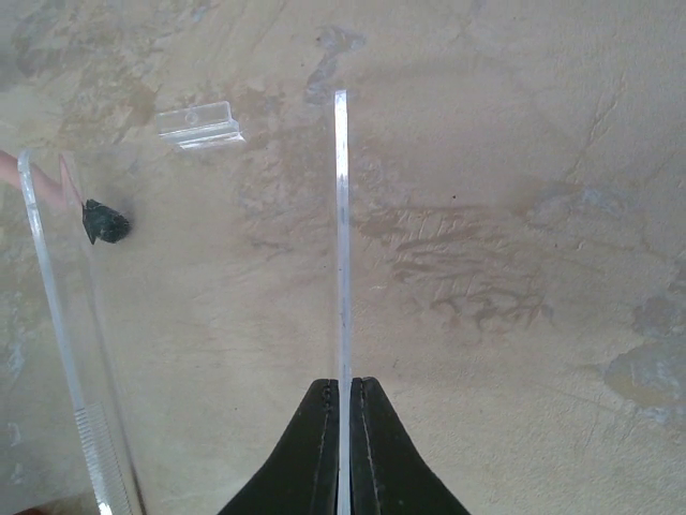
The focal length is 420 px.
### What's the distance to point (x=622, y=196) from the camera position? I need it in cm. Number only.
19.2

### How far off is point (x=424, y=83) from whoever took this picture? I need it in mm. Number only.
233

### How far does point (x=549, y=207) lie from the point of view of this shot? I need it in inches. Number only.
7.8

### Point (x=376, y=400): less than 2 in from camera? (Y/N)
N

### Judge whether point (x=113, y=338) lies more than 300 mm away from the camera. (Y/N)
N

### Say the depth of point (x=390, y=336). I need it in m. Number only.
0.204

